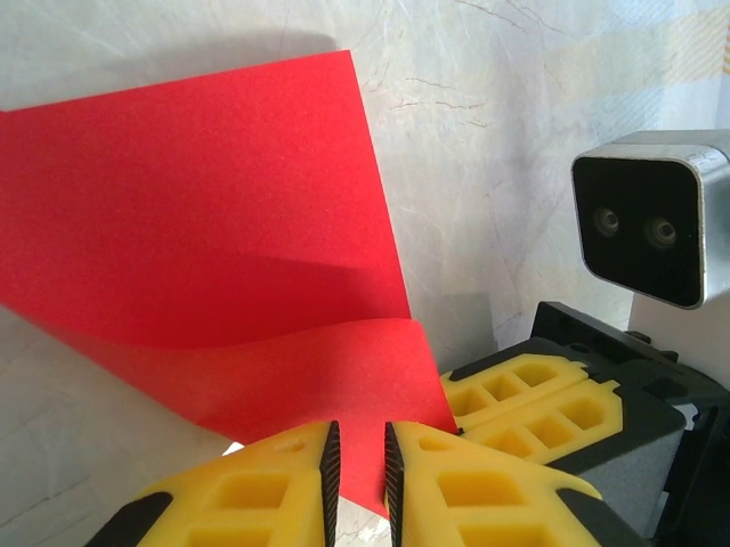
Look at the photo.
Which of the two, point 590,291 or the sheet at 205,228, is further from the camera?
Point 590,291.
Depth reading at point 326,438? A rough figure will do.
0.08 m.
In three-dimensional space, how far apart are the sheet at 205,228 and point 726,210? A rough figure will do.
0.12 m.
